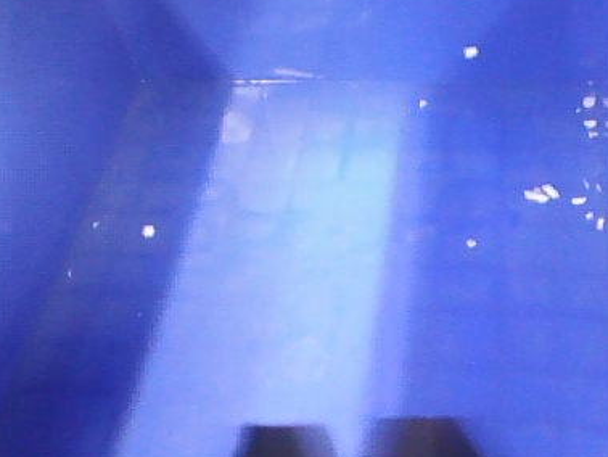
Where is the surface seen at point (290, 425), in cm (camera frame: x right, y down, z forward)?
(-0.7, 9.6, 38.5)

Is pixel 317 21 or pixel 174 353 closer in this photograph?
pixel 174 353

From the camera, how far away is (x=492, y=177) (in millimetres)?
475

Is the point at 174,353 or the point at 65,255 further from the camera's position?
the point at 65,255

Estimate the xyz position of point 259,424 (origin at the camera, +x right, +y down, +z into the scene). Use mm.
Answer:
(-22, 96, 388)

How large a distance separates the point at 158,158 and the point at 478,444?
0.28 metres

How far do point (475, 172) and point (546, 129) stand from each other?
5.7 cm

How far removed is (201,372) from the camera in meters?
0.41

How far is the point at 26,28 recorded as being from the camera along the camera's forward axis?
452 millimetres

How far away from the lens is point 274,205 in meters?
0.48

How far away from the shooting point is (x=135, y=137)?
53.6 cm

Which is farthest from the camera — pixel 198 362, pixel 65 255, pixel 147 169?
pixel 147 169

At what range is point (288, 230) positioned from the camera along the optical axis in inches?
18.47

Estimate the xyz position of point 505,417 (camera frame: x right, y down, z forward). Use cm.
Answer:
(9.6, 9.0, 37.2)

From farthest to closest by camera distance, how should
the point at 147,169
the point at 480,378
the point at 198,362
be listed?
the point at 147,169, the point at 198,362, the point at 480,378

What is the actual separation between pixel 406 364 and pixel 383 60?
22.4cm

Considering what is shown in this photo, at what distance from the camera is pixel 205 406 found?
1.308ft

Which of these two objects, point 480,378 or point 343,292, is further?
point 343,292

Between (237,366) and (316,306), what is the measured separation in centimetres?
5.3

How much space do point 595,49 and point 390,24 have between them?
12.9 centimetres

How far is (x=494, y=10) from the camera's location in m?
0.49

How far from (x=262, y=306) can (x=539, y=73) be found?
239mm

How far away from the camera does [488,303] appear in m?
0.42
